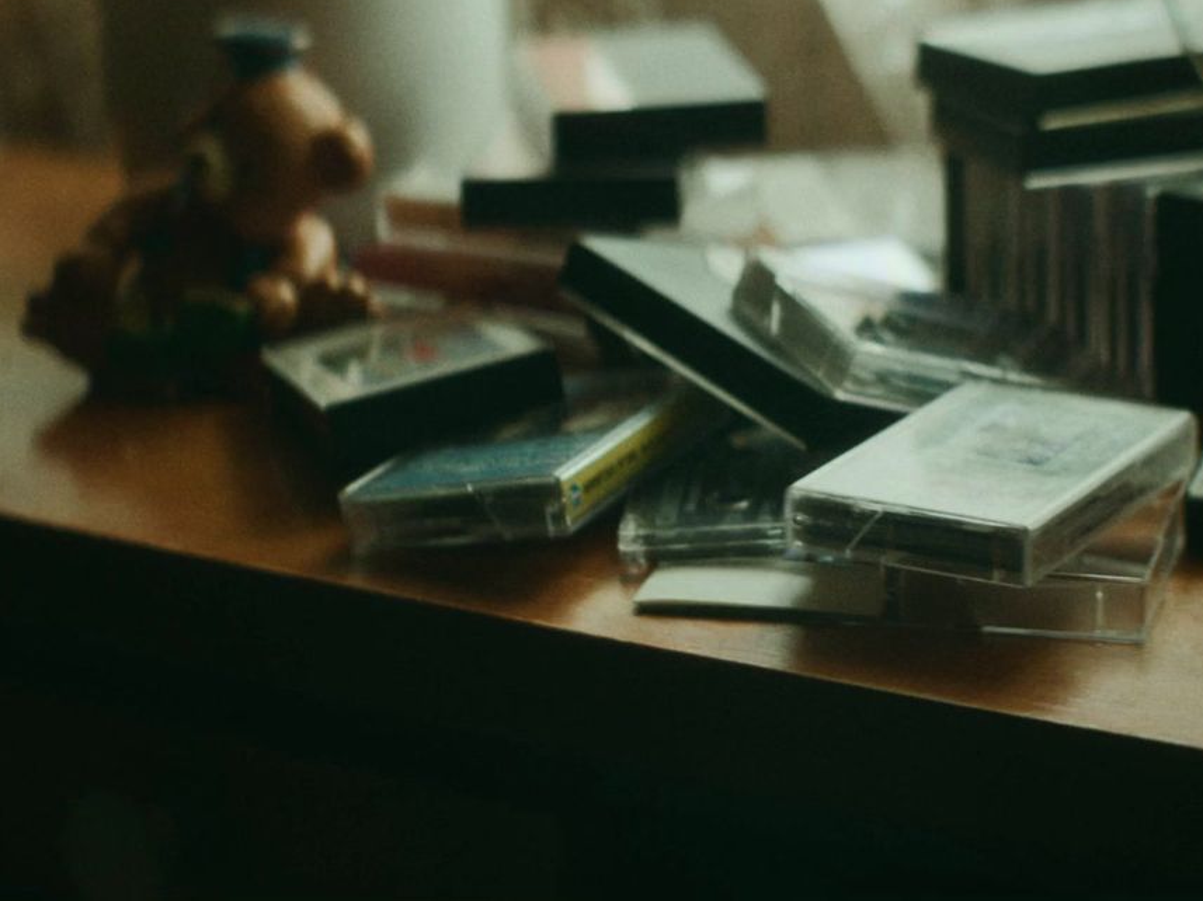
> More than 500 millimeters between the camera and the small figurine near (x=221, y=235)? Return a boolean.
true
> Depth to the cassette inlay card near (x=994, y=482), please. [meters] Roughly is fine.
roughly 0.79 meters
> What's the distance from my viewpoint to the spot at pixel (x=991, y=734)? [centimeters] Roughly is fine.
roughly 74 centimeters
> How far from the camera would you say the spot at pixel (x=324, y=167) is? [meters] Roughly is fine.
roughly 0.97 meters
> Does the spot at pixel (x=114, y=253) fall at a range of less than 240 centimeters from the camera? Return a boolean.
true
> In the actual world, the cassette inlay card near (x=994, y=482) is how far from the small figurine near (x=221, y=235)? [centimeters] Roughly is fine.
roughly 32 centimeters
